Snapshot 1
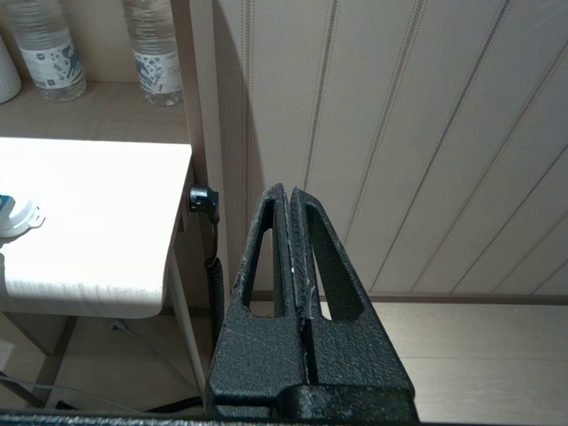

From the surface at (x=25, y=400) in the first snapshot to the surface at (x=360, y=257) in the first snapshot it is 102 cm.
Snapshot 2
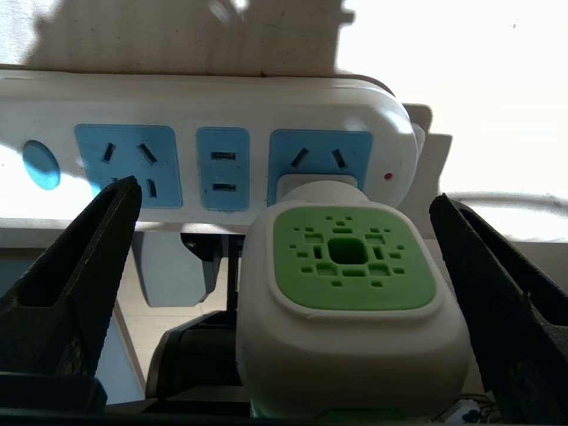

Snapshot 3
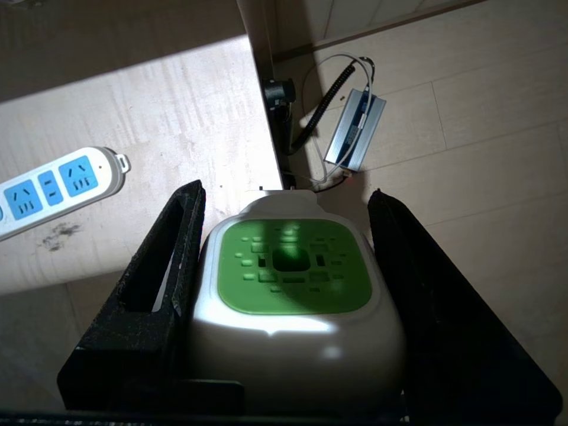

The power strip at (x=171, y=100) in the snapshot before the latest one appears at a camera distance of 14 cm.
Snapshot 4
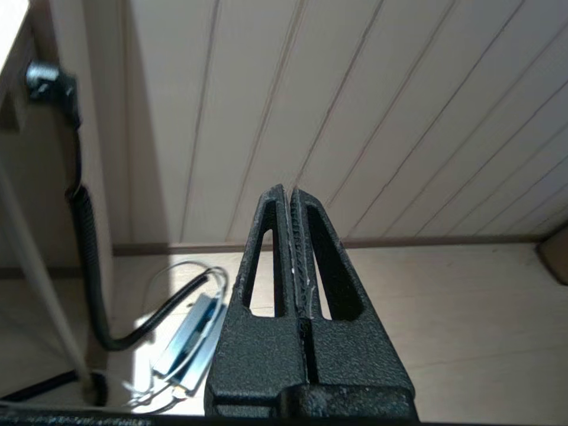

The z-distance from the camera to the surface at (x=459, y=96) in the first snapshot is 73 cm.
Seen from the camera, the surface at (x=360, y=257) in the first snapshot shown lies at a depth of 111 cm.
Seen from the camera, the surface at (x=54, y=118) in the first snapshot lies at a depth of 57 cm.
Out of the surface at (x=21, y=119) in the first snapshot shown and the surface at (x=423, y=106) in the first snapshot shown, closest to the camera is the surface at (x=21, y=119) in the first snapshot shown.
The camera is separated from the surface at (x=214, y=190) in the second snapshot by 16 cm.
